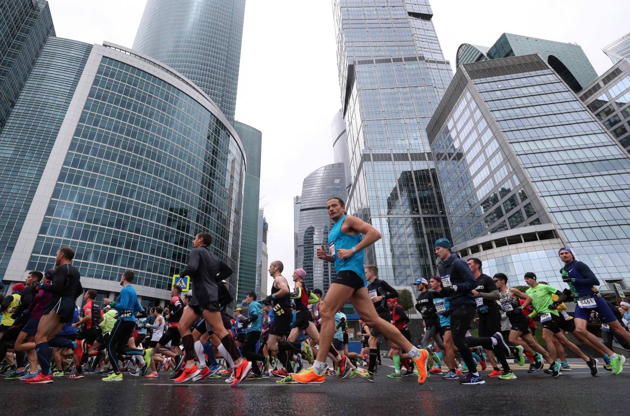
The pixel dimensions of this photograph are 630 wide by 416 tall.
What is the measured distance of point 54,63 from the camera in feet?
224

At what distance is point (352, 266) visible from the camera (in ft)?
12.8

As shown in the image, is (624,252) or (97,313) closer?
(97,313)

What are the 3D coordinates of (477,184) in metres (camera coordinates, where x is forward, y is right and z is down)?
(63.66, 32.90, -4.72)

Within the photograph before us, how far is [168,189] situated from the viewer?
53031 mm

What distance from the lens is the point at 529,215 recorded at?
164 feet

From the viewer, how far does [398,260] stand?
72.7m

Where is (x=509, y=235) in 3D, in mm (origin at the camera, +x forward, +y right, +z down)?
(50906, 31390, 4522)

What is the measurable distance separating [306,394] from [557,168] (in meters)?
62.8

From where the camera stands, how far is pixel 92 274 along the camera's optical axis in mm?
41562

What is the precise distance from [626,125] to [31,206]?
104217 millimetres

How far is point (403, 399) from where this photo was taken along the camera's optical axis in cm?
303

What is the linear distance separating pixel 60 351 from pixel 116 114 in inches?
2061

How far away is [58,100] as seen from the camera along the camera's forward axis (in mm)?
62438

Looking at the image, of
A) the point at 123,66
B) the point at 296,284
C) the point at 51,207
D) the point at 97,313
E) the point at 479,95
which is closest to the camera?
the point at 296,284

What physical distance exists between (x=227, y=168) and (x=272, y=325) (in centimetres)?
6617

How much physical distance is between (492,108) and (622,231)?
2885 centimetres

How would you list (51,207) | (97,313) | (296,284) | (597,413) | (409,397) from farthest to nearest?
(51,207) > (97,313) > (296,284) > (409,397) > (597,413)

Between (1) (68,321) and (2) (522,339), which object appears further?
(2) (522,339)

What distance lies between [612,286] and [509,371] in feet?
168

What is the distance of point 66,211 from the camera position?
4244 cm

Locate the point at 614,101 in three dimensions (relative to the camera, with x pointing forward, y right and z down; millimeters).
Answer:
(67375, 64098, -22701)

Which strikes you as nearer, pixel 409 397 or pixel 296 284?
pixel 409 397
